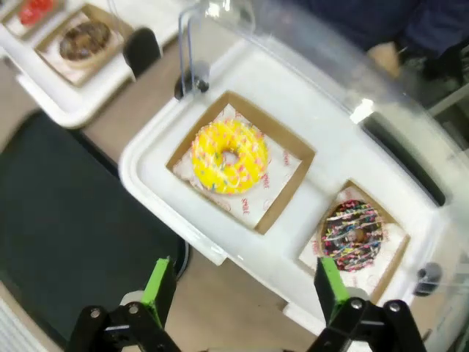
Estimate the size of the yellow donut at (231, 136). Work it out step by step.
Physical span: about 9.2 cm
Edges: (192, 156), (267, 156)
Apparent span = 267 - 192 = 75 px
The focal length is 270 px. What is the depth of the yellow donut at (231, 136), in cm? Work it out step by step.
Distance from the camera = focal length * physical span / apparent span = 270 * 9.2 / 75 = 33.1 cm
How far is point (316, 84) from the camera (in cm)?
35.4
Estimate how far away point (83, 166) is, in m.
0.35
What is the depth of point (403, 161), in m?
0.33
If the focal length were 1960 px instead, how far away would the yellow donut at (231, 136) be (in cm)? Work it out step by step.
Distance from the camera = focal length * physical span / apparent span = 1960 * 9.2 / 75 = 240.4 cm
